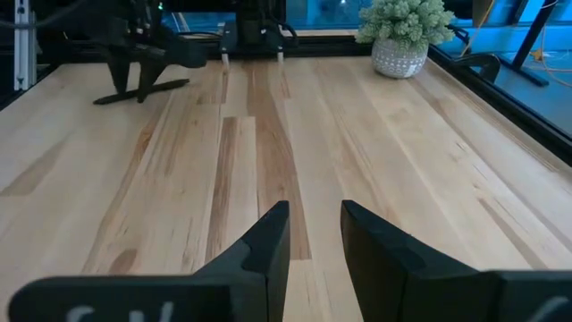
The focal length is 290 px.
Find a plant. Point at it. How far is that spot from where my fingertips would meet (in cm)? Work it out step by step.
Where the fingertips would meet: at (320, 210), depth ≈ 10.9 cm
Plant: at (409, 21), depth ≈ 42.8 cm
Ahead = object depth - fingertip depth = 42.8 - 10.9 = 31.9 cm
Right of the fingertips ≈ 16.5 cm
Down from the fingertips ≈ -22.5 cm
Total distance = √(ahead² + right² + down²) = √(31.9² + 16.5² + (-22.5)²) = 42.4 cm
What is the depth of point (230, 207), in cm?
27.6
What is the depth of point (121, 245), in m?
0.24
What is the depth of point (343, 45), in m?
0.59
